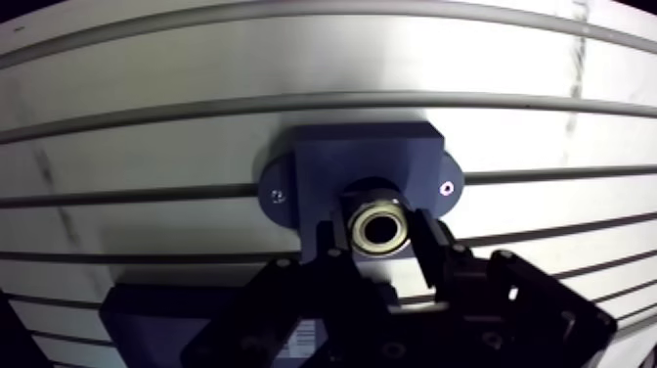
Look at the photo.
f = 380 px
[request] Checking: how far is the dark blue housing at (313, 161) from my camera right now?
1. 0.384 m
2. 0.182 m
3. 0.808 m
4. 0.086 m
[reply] 2.
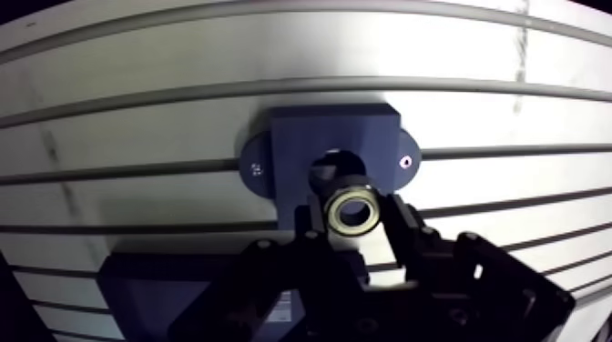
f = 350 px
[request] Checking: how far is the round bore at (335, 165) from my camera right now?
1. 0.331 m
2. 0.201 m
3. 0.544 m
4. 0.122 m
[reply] 2.
